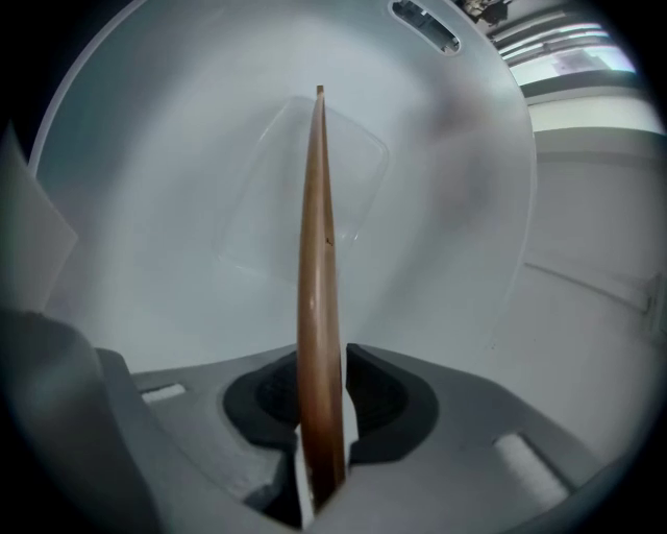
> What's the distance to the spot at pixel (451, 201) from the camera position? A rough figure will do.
27 centimetres
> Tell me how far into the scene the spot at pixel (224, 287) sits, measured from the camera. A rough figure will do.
24 centimetres
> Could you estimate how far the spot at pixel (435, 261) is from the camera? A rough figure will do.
29 centimetres
